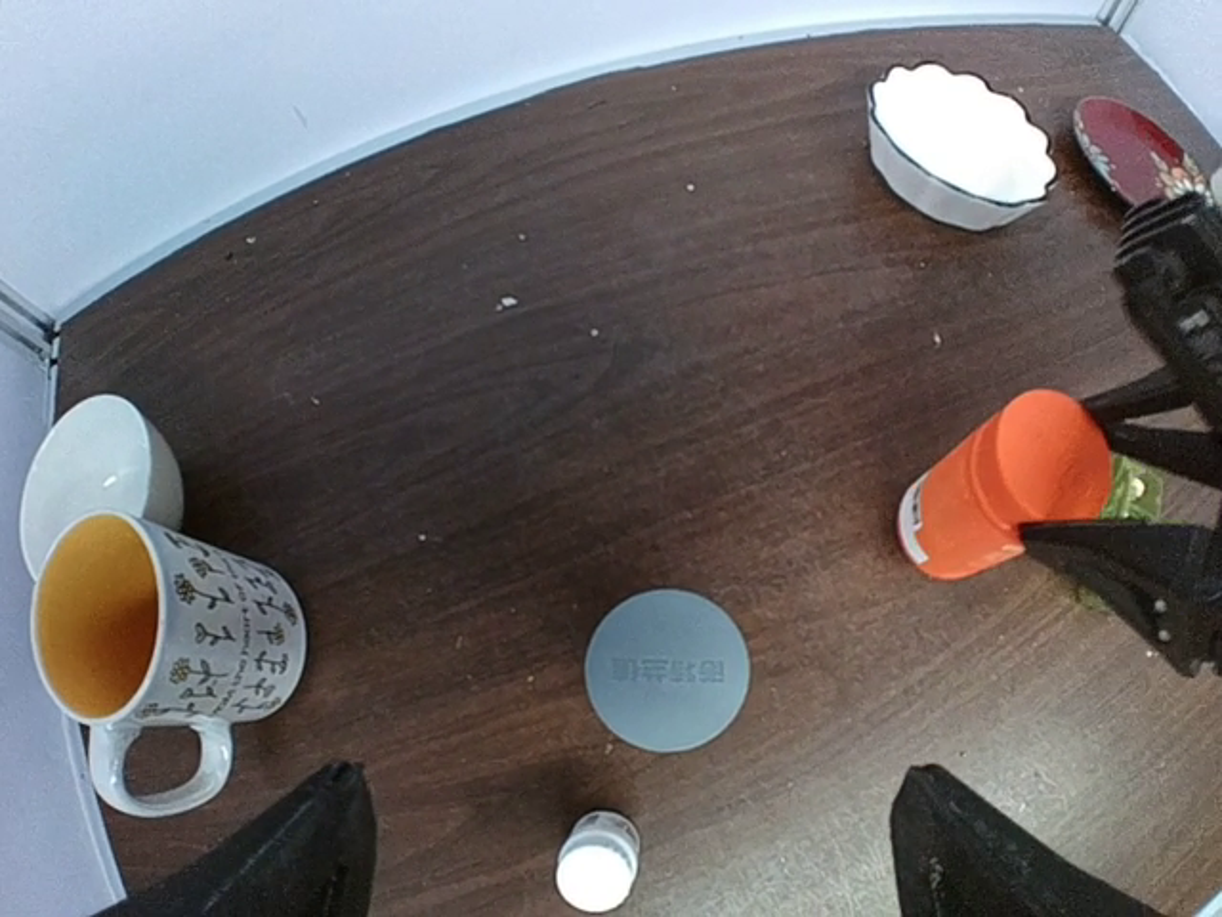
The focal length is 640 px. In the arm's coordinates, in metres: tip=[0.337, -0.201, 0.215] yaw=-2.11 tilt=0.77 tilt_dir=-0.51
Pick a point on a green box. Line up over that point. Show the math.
Green box: at (1131, 493)
Spot straight below the gripper: (646, 759)
Offset right in the image ≈ 0.261 m
Offset up in the image ≈ 0.103 m
Image right, in the arm's axes = (cos(yaw), sin(yaw)) = (cos(-2.11), sin(-2.11)) = (-0.513, -0.858)
Image up, in the arm's axes = (-sin(yaw), cos(yaw)) = (0.858, -0.513)
Move = offset right · image right + offset up · image up = 0.261 · (-0.513, -0.858) + 0.103 · (0.858, -0.513) = (-0.046, -0.277) m
Target = tip + move = (0.337, -0.201) + (-0.046, -0.277) = (0.291, -0.478) m
Length of the move = √((-0.046)² + (-0.277)²) = 0.281 m
Lined up to begin with (within 0.02 m)? 0.281 ≥ 0.02, so no
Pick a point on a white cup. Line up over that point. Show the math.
White cup: at (96, 469)
Spot straight below the gripper: (646, 759)
Offset right in the image ≈ -0.326 m
Offset up in the image ≈ 0.122 m
Image right, in the arm's axes = (cos(yaw), sin(yaw)) = (cos(-2.11), sin(-2.11)) = (-0.513, -0.858)
Image up, in the arm's axes = (-sin(yaw), cos(yaw)) = (0.858, -0.513)
Move = offset right · image right + offset up · image up = -0.326 · (-0.513, -0.858) + 0.122 · (0.858, -0.513) = (0.272, 0.217) m
Target = tip + move = (0.337, -0.201) + (0.272, 0.217) = (0.609, 0.016) m
Length of the move = √(0.272² + 0.217²) = 0.348 m
Lined up to begin with (within 0.02 m)? 0.348 ≥ 0.02, so no
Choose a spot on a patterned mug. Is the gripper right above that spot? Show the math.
Patterned mug: at (163, 633)
Spot straight below the gripper: (646, 759)
Offset right in the image ≈ -0.174 m
Offset up in the image ≈ 0.028 m
Image right, in the arm's axes = (cos(yaw), sin(yaw)) = (cos(-2.11), sin(-2.11)) = (-0.513, -0.858)
Image up, in the arm's axes = (-sin(yaw), cos(yaw)) = (0.858, -0.513)
Move = offset right · image right + offset up · image up = -0.174 · (-0.513, -0.858) + 0.028 · (0.858, -0.513) = (0.113, 0.135) m
Target = tip + move = (0.337, -0.201) + (0.113, 0.135) = (0.450, -0.066) m
Length of the move = √(0.113² + 0.135²) = 0.176 m
Lined up (within 0.02 m)? 0.176 ≥ 0.02, so no
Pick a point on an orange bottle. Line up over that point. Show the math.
Orange bottle: at (1007, 488)
Spot straight below the gripper: (646, 759)
Offset right in the image ≈ 0.122 m
Offset up in the image ≈ 0.080 m
Image right, in the arm's axes = (cos(yaw), sin(yaw)) = (cos(-2.11), sin(-2.11)) = (-0.513, -0.858)
Image up, in the arm's axes = (-sin(yaw), cos(yaw)) = (0.858, -0.513)
Move = offset right · image right + offset up · image up = 0.122 · (-0.513, -0.858) + 0.080 · (0.858, -0.513) = (0.006, -0.146) m
Target = tip + move = (0.337, -0.201) + (0.006, -0.146) = (0.343, -0.347) m
Length of the move = √(0.006² + (-0.146)²) = 0.146 m
Lined up to begin with (within 0.02 m)? 0.146 ≥ 0.02, so no
